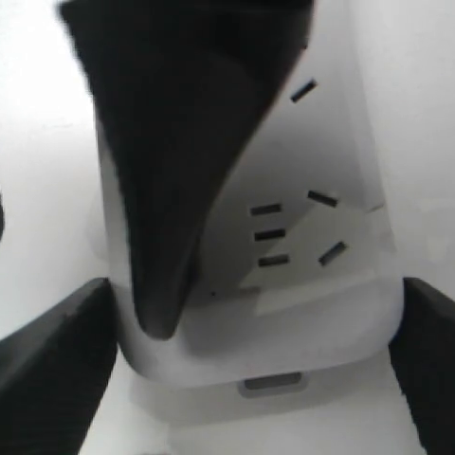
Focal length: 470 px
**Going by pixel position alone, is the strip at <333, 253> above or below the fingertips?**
above

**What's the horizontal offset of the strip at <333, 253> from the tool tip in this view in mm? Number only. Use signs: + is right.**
17

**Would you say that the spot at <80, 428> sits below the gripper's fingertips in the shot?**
yes

